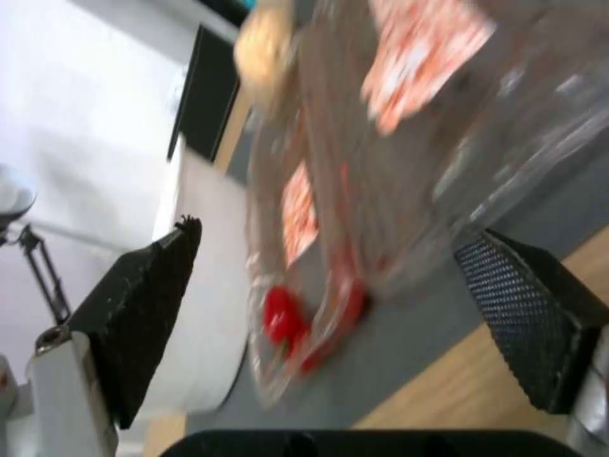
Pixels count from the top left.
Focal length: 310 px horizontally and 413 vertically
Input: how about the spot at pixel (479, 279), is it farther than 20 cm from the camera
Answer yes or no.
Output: No
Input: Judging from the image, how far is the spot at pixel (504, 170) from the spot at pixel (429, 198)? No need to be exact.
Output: Estimated: 3 cm.
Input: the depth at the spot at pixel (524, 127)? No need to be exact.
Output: Approximately 11 cm.
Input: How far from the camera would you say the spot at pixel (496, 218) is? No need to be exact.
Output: Approximately 11 cm.
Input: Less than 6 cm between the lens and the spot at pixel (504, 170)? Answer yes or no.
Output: No
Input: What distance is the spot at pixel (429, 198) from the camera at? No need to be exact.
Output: Around 14 cm.
